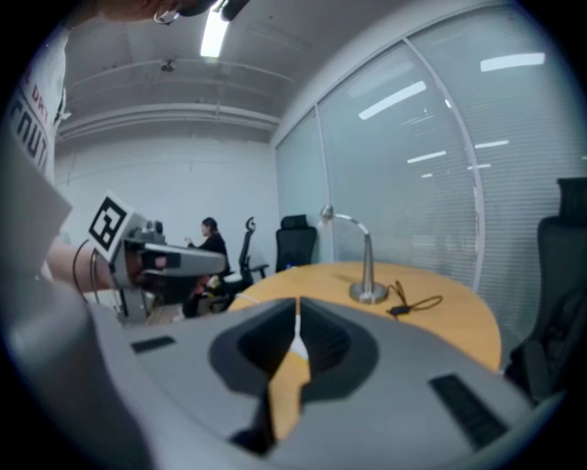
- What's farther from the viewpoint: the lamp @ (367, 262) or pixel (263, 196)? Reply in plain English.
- As for the lamp @ (367, 262) and pixel (263, 196), the farther away is pixel (263, 196).
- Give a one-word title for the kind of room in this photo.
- Office
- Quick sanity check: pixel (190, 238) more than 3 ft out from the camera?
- yes
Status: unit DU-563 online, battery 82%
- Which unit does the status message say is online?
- DU-563
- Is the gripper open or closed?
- Closed, or nearly so
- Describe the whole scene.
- A wide fisheye view shows a rounded wooden table with a silver desk lamp and a black cable on it, in front of frosted glass panels. Dark office chairs stand around the room, and a person in dark clothes is in the background. Part of another person in a white shirt is close to the camera on the left, beside a device with a black and white square marker.
